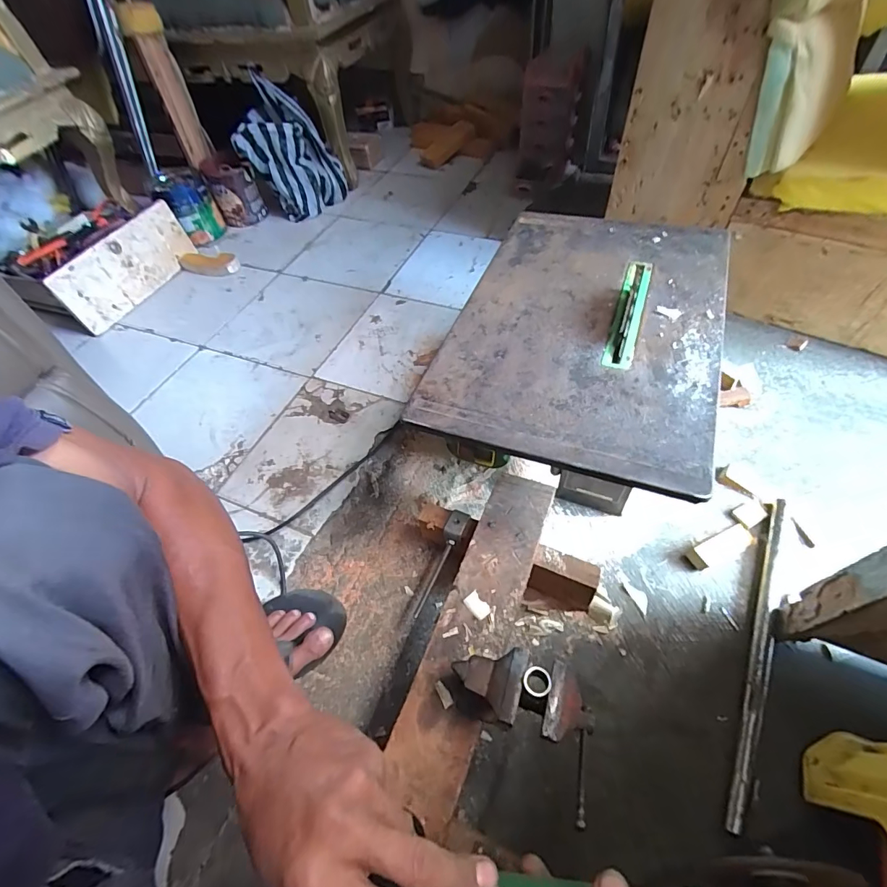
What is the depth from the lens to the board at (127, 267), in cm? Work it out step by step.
Edge pixels: (65, 308), (181, 227)
True span parallel to the image plane ≈ 33.8 cm
Span in pixels = √((181 − 65)² + (308 − 227)²) = 141 px
Focal length ≈ 440 px
Distance from the camera = focal length × true span ÷ span in pixels = 440 × 33.8 ÷ 141 = 105.5 cm
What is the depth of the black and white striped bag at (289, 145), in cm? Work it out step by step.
Edge pixels: (249, 73), (347, 195)
True span parallel to the image plane ≈ 42.9 cm
Span in pixels = √((347 − 249)² + (195 − 73)²) = 156 px
Distance from the camera = focal length × true span ÷ span in pixels = 440 × 42.9 ÷ 156 = 121.0 cm
